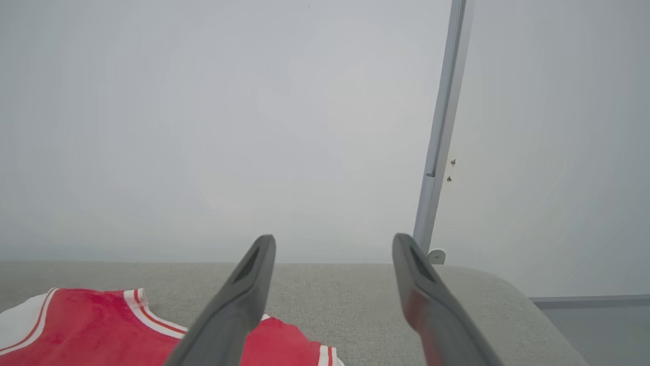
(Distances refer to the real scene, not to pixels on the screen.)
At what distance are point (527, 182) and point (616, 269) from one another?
46.0 centimetres

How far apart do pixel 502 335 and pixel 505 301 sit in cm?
8.1

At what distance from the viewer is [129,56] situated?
1.640 ft

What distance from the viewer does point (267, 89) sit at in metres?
0.53

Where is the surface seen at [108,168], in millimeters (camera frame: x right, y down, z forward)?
(-407, -27, 546)

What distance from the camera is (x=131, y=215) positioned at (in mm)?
575

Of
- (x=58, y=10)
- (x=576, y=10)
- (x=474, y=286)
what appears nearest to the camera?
(x=474, y=286)

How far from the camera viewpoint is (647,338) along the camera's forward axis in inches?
30.25

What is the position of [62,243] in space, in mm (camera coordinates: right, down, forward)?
(-546, 125, 582)

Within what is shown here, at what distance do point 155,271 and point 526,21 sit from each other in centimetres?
79.1

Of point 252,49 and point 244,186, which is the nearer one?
point 252,49

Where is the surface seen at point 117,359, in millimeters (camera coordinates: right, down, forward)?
(-191, 161, 245)

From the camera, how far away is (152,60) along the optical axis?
0.50 metres

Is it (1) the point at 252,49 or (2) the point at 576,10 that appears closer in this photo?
(1) the point at 252,49

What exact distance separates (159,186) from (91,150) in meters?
0.13

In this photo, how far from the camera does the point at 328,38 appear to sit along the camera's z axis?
0.51 m

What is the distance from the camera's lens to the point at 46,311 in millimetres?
272

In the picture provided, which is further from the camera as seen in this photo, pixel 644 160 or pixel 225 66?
pixel 644 160

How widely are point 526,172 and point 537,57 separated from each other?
9.53 inches

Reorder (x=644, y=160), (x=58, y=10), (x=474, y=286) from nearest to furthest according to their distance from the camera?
(x=474, y=286) → (x=58, y=10) → (x=644, y=160)

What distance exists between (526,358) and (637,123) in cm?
70.8

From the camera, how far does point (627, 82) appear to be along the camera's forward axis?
0.62 meters

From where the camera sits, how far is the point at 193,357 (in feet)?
0.19
